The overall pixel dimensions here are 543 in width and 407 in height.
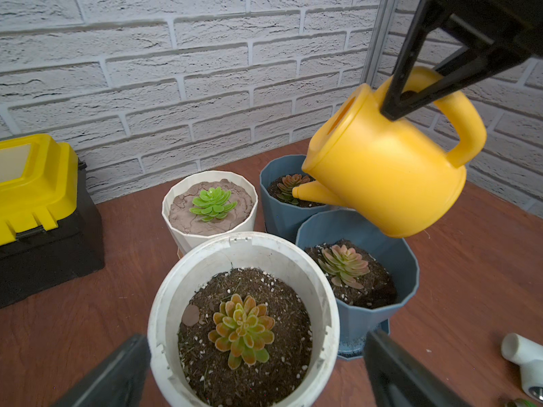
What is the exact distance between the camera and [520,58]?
0.137 meters

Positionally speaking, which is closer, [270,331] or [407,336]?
[270,331]

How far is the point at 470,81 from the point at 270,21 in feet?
1.688

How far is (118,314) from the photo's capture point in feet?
1.068

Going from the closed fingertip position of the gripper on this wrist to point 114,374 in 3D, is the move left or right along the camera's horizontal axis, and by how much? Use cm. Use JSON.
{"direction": "left", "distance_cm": 4.5}

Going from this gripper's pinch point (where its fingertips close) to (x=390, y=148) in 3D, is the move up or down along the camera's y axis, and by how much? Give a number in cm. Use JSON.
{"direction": "up", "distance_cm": 9.5}

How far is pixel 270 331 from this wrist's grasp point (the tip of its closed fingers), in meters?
0.144

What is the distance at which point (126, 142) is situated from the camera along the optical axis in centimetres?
49.4

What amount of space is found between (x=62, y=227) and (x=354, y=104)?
37.5cm

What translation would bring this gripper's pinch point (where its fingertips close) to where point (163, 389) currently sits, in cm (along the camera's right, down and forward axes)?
(-7.2, 7.2, 6.2)

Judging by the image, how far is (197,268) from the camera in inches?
9.74

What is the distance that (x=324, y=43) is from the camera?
647 millimetres

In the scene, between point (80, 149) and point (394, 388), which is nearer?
point (394, 388)

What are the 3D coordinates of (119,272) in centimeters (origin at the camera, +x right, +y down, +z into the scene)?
(-26.2, 11.1, 37.5)

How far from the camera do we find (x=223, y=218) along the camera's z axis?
12.94 inches

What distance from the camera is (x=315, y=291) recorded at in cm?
22.9

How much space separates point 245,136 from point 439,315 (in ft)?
1.828

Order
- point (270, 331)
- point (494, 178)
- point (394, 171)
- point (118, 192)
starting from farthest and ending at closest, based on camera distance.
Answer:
point (494, 178), point (118, 192), point (270, 331), point (394, 171)

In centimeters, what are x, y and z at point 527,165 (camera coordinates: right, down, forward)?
(56.1, -7.9, 53.9)

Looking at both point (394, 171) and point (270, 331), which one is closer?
point (394, 171)

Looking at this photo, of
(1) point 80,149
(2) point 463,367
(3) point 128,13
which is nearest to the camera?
(2) point 463,367

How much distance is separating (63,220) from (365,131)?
37.0 cm

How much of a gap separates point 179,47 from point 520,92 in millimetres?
714

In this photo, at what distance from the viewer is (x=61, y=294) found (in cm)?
34.1

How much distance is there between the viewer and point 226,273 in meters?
0.277

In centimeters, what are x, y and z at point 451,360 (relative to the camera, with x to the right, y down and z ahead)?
(23.6, 19.3, 30.9)

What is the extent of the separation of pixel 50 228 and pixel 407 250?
17.39 inches
